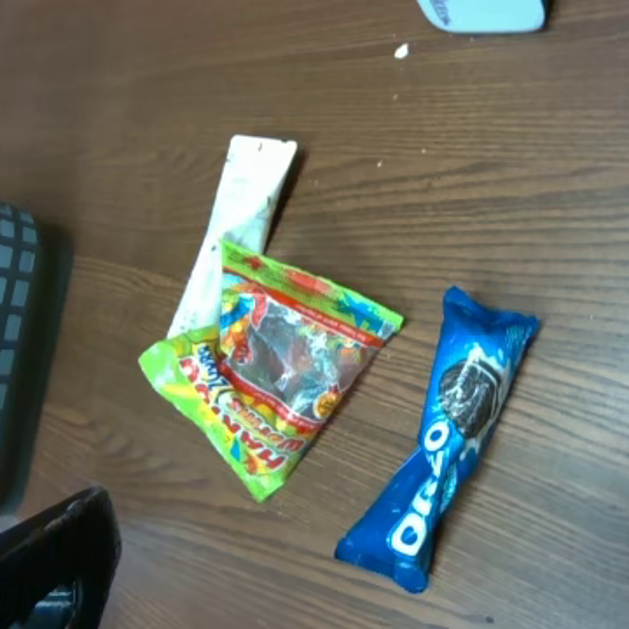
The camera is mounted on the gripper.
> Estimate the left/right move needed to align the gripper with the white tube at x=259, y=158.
Looks like 4.4 in left.
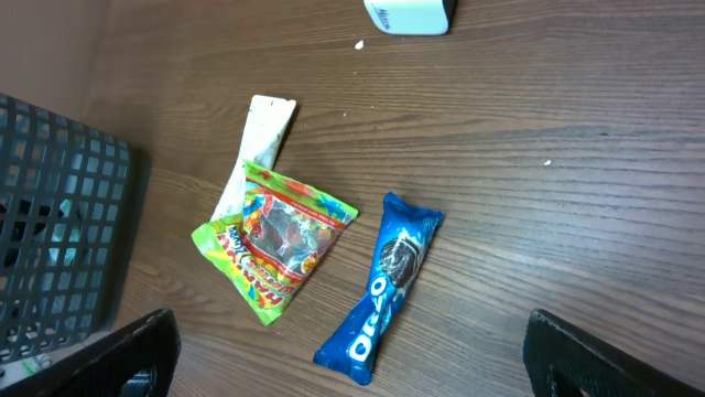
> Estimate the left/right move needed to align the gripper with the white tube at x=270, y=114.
Looks like 4.3 in left.
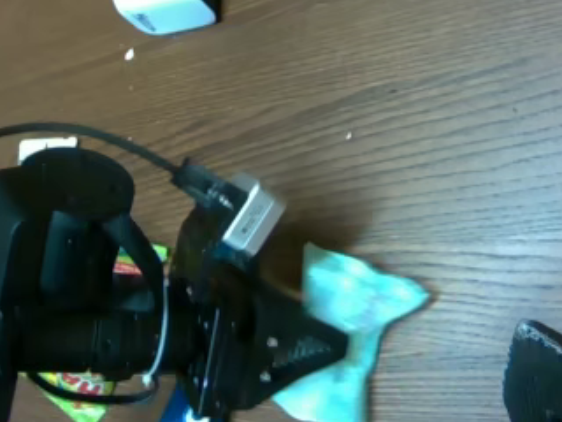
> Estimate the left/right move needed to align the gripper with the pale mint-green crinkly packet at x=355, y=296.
Looks like 3.5 in right.
